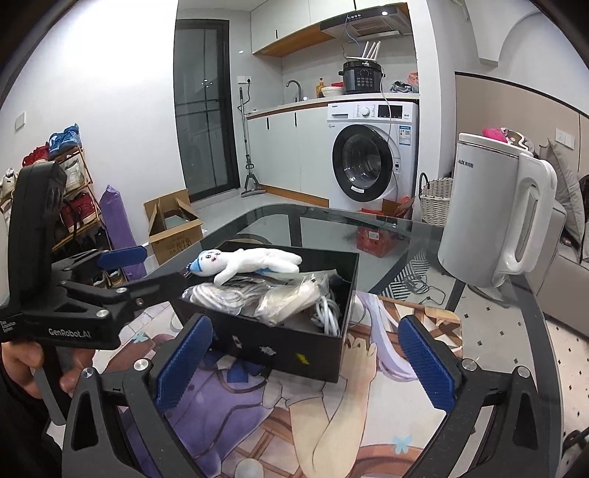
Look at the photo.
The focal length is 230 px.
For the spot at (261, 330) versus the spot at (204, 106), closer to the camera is the spot at (261, 330).
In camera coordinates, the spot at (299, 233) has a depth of 67.3 centimeters.
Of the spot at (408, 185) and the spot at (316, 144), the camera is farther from the spot at (316, 144).
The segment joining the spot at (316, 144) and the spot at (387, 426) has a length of 178.1 centimeters.
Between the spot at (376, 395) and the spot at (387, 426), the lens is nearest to the spot at (387, 426).
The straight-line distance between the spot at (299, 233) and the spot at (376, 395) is 54.3 centimeters.
